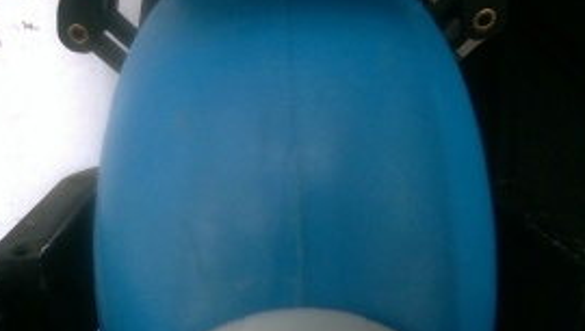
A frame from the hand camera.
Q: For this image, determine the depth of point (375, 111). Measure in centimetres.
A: 6.5cm.
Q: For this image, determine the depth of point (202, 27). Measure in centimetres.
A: 6.9cm.
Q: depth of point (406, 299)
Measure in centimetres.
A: 6.4cm.
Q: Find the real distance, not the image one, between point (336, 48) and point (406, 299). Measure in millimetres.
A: 35mm.
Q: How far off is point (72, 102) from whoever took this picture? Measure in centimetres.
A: 25.7cm.
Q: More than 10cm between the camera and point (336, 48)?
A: No.
